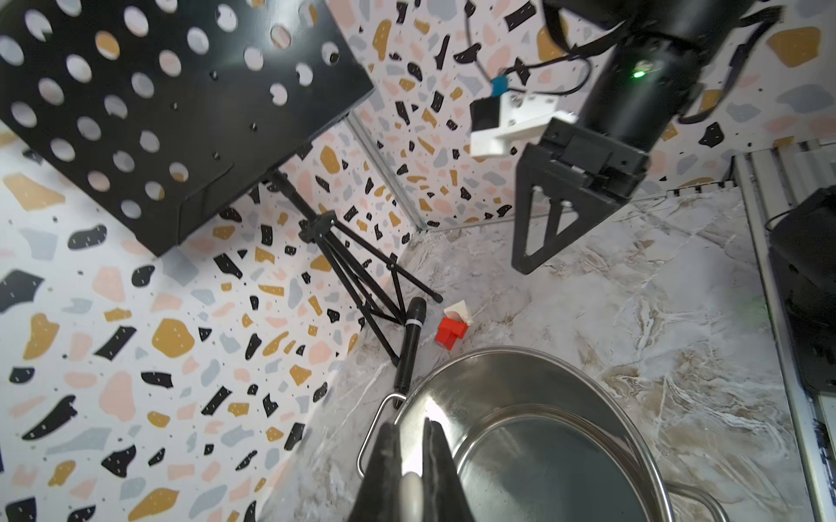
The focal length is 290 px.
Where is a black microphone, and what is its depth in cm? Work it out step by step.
Location: (416, 312)
Opposite edges: (398, 392), (419, 297)
Span in the image = √((419 − 398)² + (392 − 297)²) = 97 px
Actual span ≈ 19.8 cm
Distance from the camera = focal length × actual span ÷ span in the image = 290 × 19.8 ÷ 97 = 59.2 cm
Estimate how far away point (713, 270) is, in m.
0.432
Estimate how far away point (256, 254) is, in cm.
61.8
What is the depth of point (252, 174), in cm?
42.5
